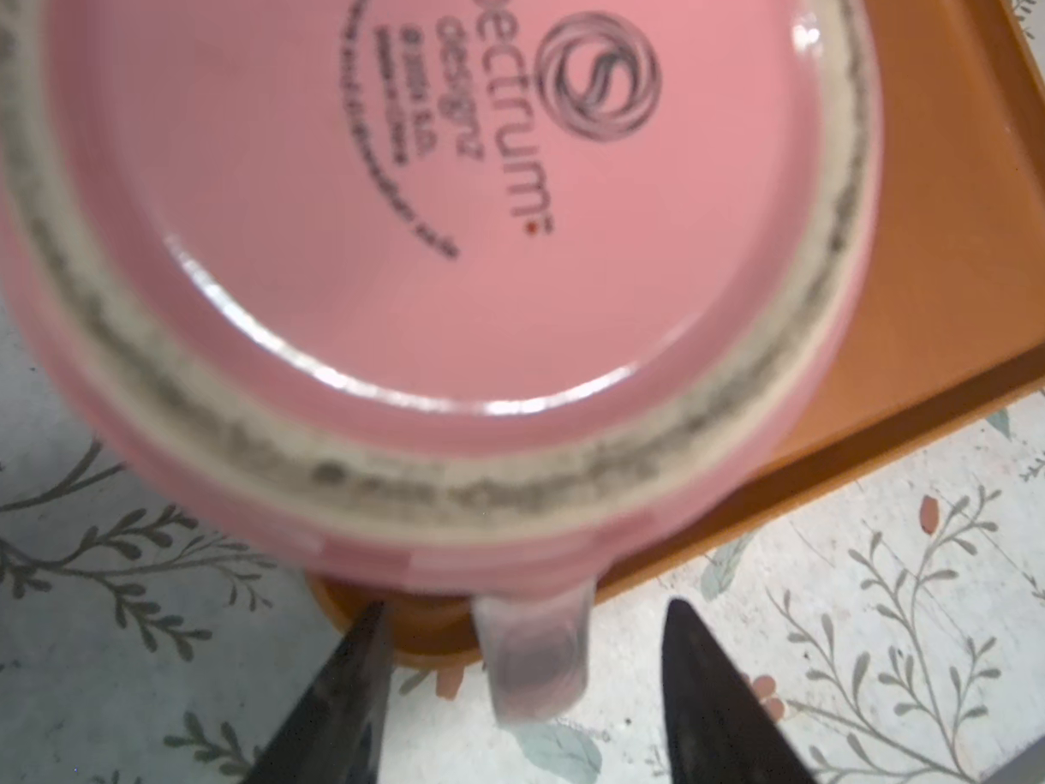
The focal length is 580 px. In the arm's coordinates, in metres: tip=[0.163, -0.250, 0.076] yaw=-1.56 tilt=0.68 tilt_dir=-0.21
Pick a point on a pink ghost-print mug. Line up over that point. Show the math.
Pink ghost-print mug: at (415, 149)
Going straight down, the gripper lands at: (478, 556)
Offset right in the image ≈ -0.018 m
Offset up in the image ≈ 0.054 m
Image right, in the arm's axes = (cos(yaw), sin(yaw)) = (cos(-1.56), sin(-1.56)) = (0.011, -1.000)
Image up, in the arm's axes = (-sin(yaw), cos(yaw)) = (1.000, 0.011)
Move = offset right × image right + offset up × image up = -0.018 × (0.011, -1.000) + 0.054 × (1.000, 0.011) = (0.054, 0.019) m
Goal = tip + move = (0.163, -0.250) + (0.054, 0.019) = (0.217, -0.231) m
Length of the move = √(0.054² + 0.019²) = 0.057 m
Lined up before the move (within 0.02 m)? 0.057 ≥ 0.02, so no
